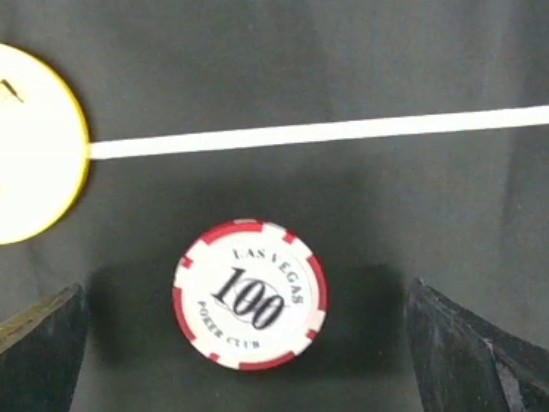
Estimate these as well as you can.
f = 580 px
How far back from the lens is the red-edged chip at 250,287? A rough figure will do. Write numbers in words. six inches
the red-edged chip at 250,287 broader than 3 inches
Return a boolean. false
